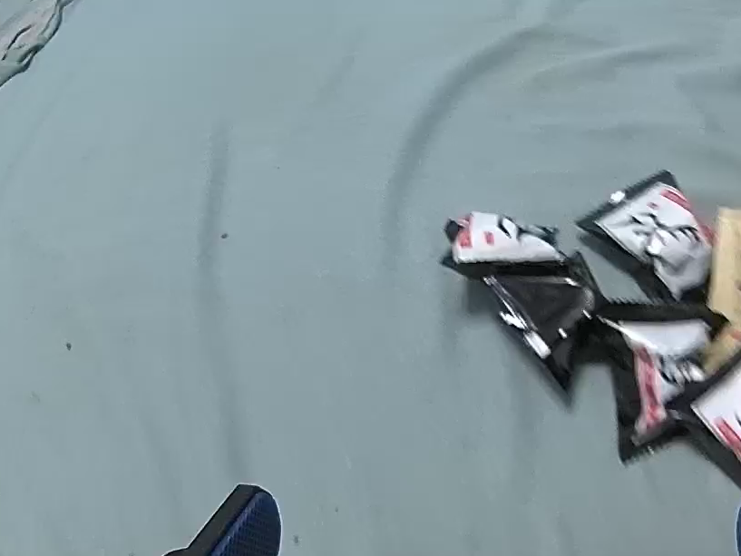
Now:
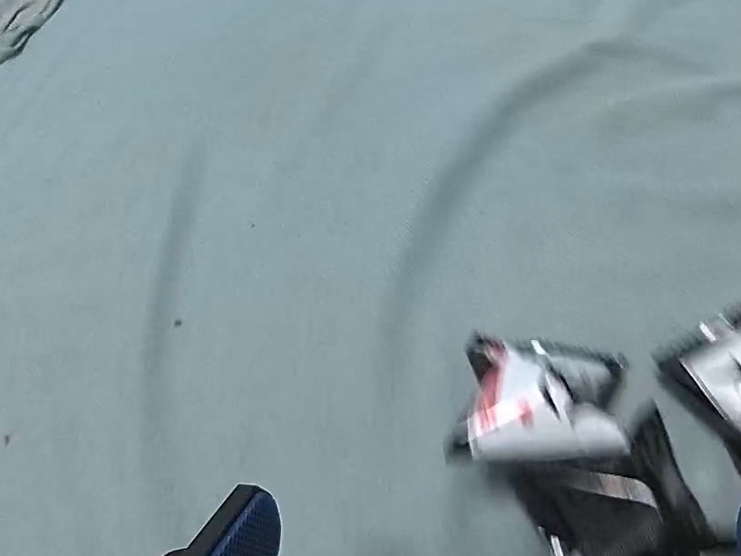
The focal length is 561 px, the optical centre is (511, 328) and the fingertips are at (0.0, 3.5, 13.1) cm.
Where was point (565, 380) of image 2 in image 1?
[514, 222]
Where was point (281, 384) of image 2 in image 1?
[311, 266]
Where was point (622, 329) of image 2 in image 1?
[553, 211]
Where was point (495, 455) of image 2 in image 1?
[470, 260]
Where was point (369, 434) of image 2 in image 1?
[380, 289]
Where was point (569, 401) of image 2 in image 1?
[517, 230]
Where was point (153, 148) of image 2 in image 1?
[180, 128]
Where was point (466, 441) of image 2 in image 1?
[451, 258]
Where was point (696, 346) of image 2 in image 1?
[604, 210]
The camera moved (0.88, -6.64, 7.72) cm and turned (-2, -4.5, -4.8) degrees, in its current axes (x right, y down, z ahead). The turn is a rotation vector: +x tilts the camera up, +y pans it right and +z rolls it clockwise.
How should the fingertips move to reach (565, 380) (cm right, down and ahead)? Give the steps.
Match in image 1: (514, 222)
Lens distortion: small
With the camera's turn undone = (514, 222) rotated by (2, 4.5, 4.8) degrees = (568, 204)
Disparity in y = 204 - 380 = -176 px
Pixels from centre = 204 - 328 = -124 px
Depth = (focal length · move down - pixels from centre · move ahead) / disparity = (561 · (-6.64) - (-124) · 7.72) / (-176) = (-3725.04 - (-957.28)) / (-176) = -2767.76 / (-176) = 15.7 cm
Right of the camera = (x - centre x) · depth / focal length = (565 - 511) · 15.7 / 561 = 1.5 cm
Down from the camera = (y - centre y) · depth / focal length = (380 - 328) · 15.7 / 561 = 1.5 cm
Offset = (right, down, depth) - fingertips = (1.5, 1.5, 15.7) - (0.0, 3.5, 13.1) = (1.5, -2.0, 2.6) cm
Would closing now pinch that exact spot? no
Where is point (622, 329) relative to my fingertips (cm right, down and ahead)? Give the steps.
Match in image 1: (553, 211)
Lens distortion: small
With the camera's turn undone = (553, 211) rotated by (2, 4.5, 4.8) degrees = (609, 195)
Disparity in y = 195 - 329 = -134 px
Pixels from centre = 195 - 328 = -133 px
Depth = (focal length · move down - pixels from centre · move ahead) / disparity = (561 · (-6.64) - (-133) · 7.72) / (-134) = (-3725.04 - (-1026.76)) / (-134) = -2698.28 / (-134) = 20.1 cm
Right of the camera = (x - centre x) · depth / focal length = (622 - 511) · 20.1 / 561 = 4.0 cm
Down from the camera = (y - centre y) · depth / focal length = (329 - 328) · 20.1 / 561 = 0.0 cm
Offset = (right, down, depth) - fingertips = (4.0, 0.0, 20.1) - (0.0, 3.5, 13.1) = (4.0, -3.5, 7.0) cm
Would closing now pinch that exact spot? no
